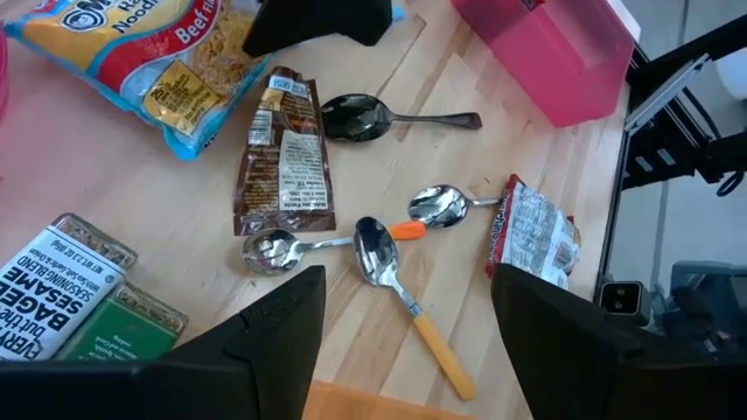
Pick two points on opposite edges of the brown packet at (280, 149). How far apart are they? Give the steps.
Physical span ≈ 6.6 cm
Edge pixels: (244, 152), (325, 147)
Apparent span = sqrt((325 - 244)^2 + (152 - 147)^2) = 81 px
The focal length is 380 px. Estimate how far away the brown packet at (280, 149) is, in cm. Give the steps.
Depth = focal length * physical span / apparent span = 380 * 6.6 / 81 = 31.0 cm
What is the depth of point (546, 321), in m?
0.079
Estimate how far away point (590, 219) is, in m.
0.505
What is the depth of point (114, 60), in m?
0.224
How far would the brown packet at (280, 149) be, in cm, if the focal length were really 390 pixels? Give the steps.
Depth = focal length * physical span / apparent span = 390 * 6.6 / 81 = 31.8 cm
